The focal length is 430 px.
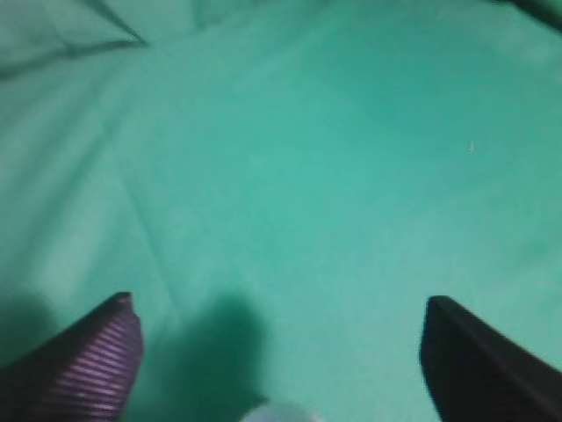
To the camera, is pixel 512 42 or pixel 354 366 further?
pixel 512 42

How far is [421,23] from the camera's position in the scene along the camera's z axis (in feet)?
1.285

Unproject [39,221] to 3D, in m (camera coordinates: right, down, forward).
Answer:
(-0.162, 0.017, 0.290)

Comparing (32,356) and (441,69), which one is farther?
(441,69)

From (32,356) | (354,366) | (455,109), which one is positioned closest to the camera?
(32,356)

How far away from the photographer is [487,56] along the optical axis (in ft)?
1.176

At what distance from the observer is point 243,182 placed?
0.978 feet

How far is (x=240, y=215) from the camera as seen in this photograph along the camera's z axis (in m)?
0.283

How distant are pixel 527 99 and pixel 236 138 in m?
0.220

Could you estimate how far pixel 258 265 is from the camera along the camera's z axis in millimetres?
261

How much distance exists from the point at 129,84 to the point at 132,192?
4.64 inches

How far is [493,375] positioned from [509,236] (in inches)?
8.14

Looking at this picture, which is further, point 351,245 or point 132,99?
point 132,99

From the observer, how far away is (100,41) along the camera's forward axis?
38.7 centimetres

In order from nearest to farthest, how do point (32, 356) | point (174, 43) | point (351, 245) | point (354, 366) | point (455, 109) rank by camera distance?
point (32, 356) < point (354, 366) < point (351, 245) < point (455, 109) < point (174, 43)

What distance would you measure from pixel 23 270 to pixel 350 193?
21.1 cm

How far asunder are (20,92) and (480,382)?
0.406m

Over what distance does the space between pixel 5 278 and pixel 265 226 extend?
16.1 centimetres

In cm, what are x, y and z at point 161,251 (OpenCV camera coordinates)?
(-7.7, 3.6, 27.2)

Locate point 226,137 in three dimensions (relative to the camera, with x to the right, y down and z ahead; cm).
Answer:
(-4.2, -4.3, 32.4)

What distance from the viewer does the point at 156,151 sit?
32.2 cm

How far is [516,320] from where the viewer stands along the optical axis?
0.228m

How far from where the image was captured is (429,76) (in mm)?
349
